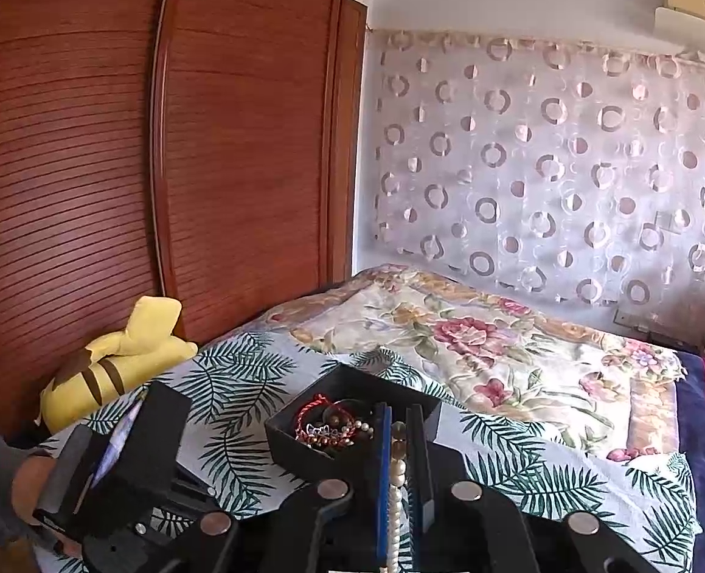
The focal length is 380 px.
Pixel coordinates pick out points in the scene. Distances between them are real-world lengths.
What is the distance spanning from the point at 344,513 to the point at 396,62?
2.503 m

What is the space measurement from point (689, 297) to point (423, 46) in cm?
212.7

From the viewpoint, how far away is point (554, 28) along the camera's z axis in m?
1.477

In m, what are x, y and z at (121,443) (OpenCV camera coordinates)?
(-0.138, 0.086, 0.175)

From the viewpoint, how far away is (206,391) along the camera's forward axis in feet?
1.532

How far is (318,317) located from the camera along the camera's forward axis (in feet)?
3.910

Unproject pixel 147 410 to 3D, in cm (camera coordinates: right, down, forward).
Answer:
(-11.9, 6.6, 18.2)

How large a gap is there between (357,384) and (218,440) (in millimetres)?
177

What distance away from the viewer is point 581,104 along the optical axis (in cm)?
153.9

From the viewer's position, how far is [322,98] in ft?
4.311

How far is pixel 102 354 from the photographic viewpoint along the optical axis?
0.621 metres

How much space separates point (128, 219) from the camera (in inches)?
34.50

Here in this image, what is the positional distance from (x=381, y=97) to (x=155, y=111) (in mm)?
1731

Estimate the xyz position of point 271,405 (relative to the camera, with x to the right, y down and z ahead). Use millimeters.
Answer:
(-104, 145, 444)

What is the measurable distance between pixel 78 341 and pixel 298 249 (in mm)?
876

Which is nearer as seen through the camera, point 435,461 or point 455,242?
point 435,461

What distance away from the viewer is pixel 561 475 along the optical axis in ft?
1.022

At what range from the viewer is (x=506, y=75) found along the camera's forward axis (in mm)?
1729

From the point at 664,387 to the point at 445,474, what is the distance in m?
1.255

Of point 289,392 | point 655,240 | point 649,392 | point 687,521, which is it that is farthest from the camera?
point 655,240

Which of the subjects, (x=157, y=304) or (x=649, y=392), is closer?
(x=157, y=304)

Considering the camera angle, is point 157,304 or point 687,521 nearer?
point 687,521

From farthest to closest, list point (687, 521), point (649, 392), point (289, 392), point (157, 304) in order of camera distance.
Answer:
point (649, 392) > point (157, 304) > point (289, 392) > point (687, 521)
